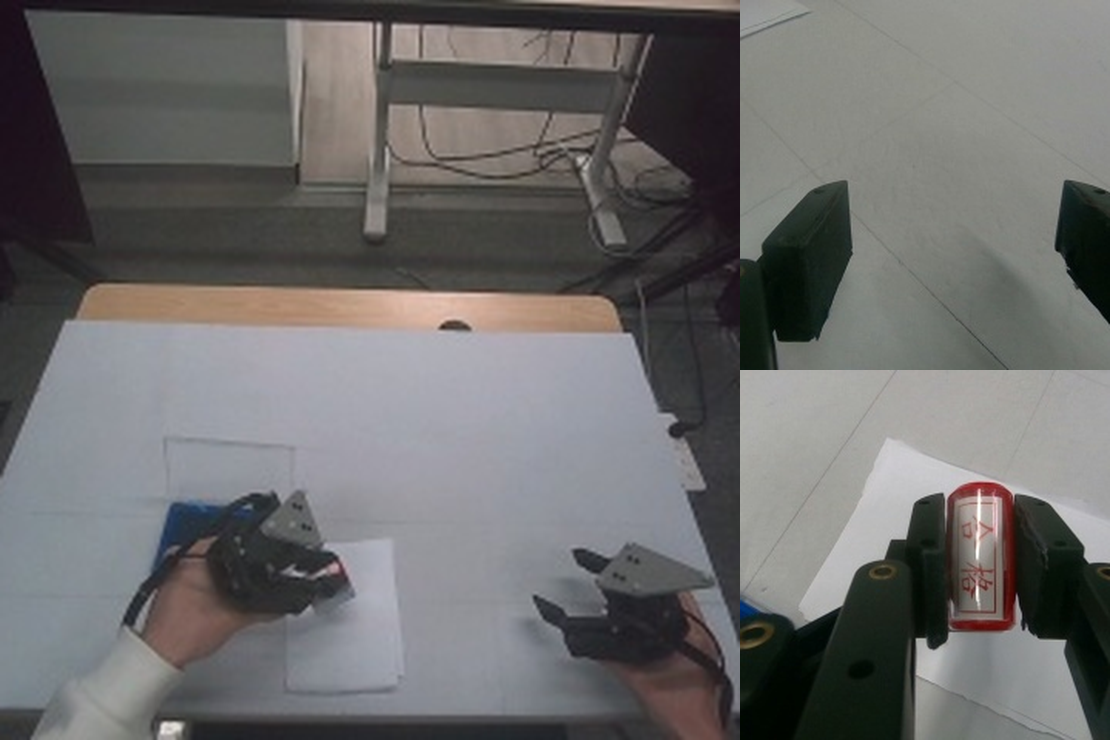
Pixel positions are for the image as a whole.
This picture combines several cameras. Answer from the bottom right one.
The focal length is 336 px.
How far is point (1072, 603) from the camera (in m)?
0.086
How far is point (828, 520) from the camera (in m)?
0.178
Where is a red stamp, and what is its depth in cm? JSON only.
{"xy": [981, 558], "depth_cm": 10.4}
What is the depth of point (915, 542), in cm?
8.8
